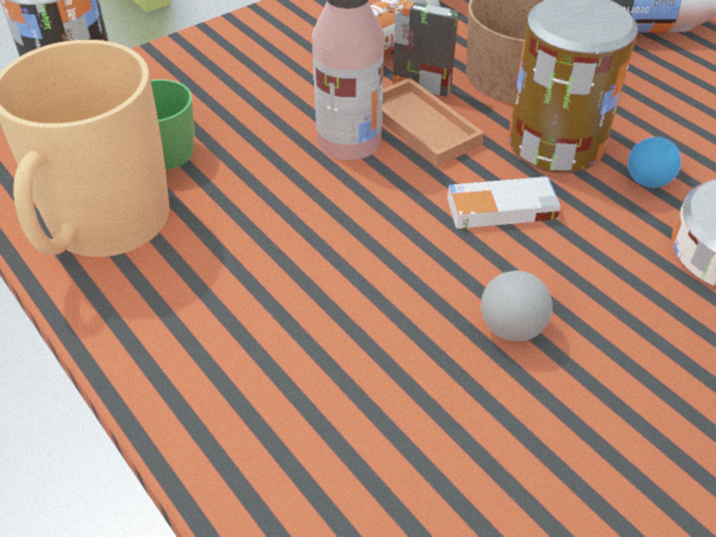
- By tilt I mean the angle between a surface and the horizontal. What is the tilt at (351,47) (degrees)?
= 66
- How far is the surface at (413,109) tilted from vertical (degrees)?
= 90
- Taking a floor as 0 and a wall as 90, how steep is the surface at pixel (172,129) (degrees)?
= 87
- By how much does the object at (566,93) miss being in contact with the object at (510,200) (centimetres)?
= 2
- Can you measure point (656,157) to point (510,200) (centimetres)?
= 11
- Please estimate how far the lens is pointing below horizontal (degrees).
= 46
